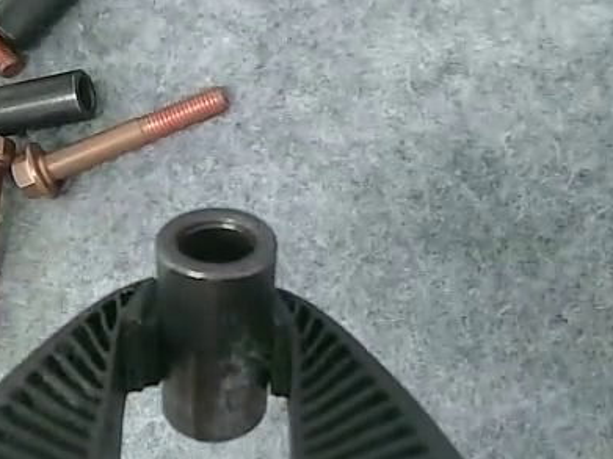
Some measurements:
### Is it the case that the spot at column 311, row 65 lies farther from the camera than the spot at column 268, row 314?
Yes

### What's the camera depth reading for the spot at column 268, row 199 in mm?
Approx. 230 mm

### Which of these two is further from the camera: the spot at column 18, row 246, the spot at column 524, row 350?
The spot at column 18, row 246

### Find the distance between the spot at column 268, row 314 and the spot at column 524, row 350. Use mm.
Approx. 115 mm

